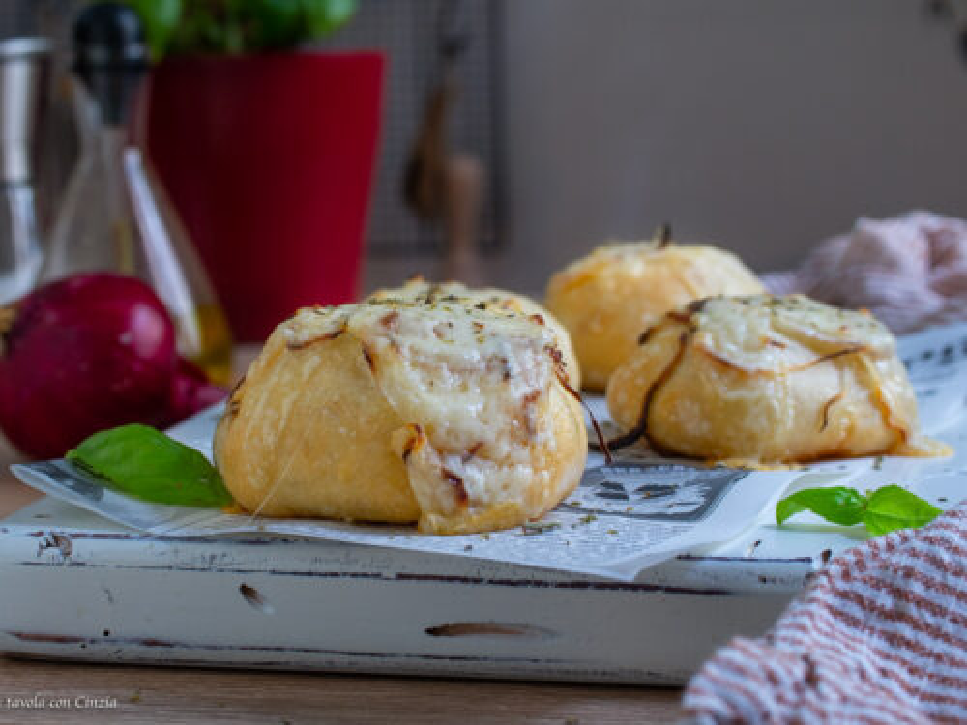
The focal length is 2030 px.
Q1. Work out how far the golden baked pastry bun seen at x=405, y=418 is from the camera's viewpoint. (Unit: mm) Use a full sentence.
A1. The estimated depth of the golden baked pastry bun seen at x=405, y=418 from the camera is 509 mm.

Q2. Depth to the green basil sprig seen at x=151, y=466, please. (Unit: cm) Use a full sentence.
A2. Along the camera's viewing axis, the green basil sprig seen at x=151, y=466 is 53.7 cm out.

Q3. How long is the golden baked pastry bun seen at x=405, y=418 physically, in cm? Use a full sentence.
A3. From one end to the other, the golden baked pastry bun seen at x=405, y=418 is roughly 9.2 cm.

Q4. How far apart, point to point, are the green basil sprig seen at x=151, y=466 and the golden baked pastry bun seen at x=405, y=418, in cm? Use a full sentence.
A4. The distance from the green basil sprig seen at x=151, y=466 to the golden baked pastry bun seen at x=405, y=418 is 7.5 cm.

